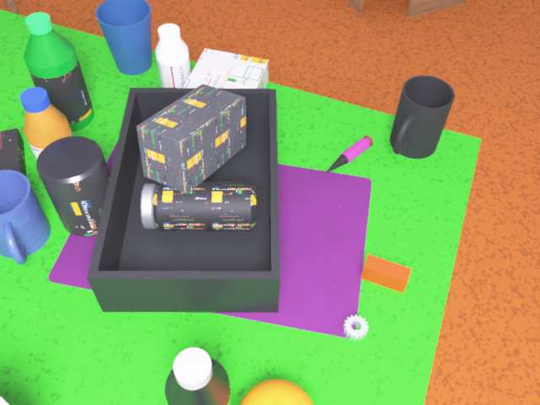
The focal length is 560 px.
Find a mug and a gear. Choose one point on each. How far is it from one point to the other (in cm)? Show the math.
Mug: at (20, 218), depth ≈ 63.4 cm
Gear: at (359, 324), depth ≈ 62.3 cm
Offset across the image ≈ 40.2 cm
Depth offset = 63.4 - 62.3 = 1.1 cm
Distance = √(offset across the image² + depth offset²) = √(40.2² + 1.1²) = 40.2 cm
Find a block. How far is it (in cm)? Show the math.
Position in the image: (386, 273)
Opposite edges: (364, 266), (407, 281)
Size in pixels = √((407 - 364)² + (281 - 266)²) = 46 px
Actual size ≈ 5.2 cm
Distance = focal length · actual size / size in pixels = 560 · 5.2 / 46 = 63.3 cm
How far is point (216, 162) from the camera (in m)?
0.693
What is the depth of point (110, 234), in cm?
62.9
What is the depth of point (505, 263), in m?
1.522
